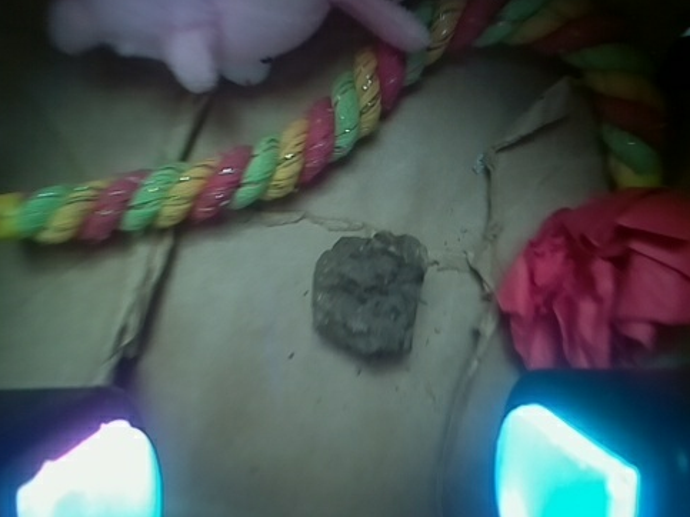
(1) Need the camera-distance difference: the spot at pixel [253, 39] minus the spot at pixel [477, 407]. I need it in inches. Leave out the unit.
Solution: -1.3
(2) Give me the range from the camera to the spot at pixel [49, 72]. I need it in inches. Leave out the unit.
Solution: 5.7
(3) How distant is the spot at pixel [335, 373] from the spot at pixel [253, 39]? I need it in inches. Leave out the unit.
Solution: 4.0
